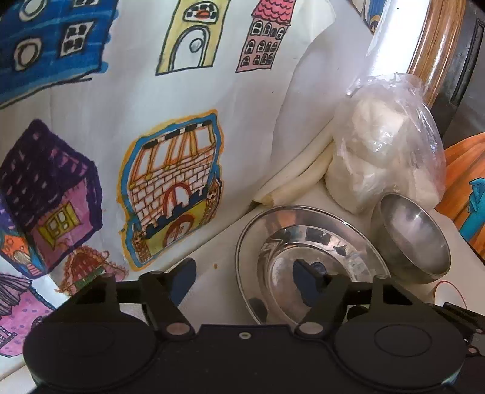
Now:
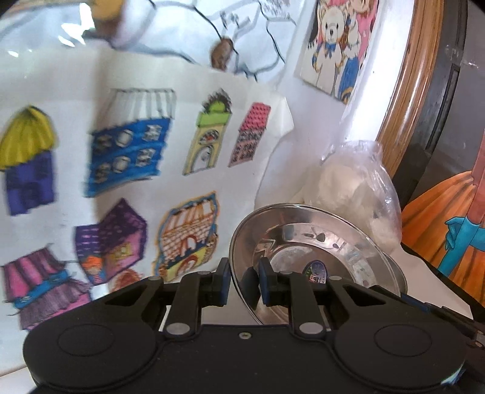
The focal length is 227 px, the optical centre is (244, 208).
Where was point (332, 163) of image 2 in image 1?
[365, 95]
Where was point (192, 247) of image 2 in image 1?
[184, 202]
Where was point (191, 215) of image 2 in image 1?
[177, 150]
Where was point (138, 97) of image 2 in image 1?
out of view
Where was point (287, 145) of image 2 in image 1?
[315, 62]
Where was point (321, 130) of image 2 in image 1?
[350, 55]
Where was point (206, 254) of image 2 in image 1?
[206, 211]
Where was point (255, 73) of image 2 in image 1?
out of view
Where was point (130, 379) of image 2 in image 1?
on the gripper
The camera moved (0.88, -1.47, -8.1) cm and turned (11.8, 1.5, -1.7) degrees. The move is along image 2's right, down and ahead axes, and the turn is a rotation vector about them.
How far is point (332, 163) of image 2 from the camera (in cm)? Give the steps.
Match in image 1: (365, 95)
Lens distortion: too large to triangulate
Estimated depth ≈ 33.6 cm
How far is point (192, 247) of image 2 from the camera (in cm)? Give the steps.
Match in image 1: (184, 202)
Lens distortion: small
Corrected for the turn = (184, 202) rotated by (-11.8, -1.5, 1.7) degrees = (176, 247)
Disparity in x = 176 - 192 = -16 px
Pixels from centre = 176 - 244 = -68 px
Depth = (focal length · move right - pixels from centre · move ahead) / disparity = (227 · 0.88 - (-68) · (-8.1)) / (-16) = (199.76 - 550.8) / (-16) = -351.04 / (-16) = 21.9 cm
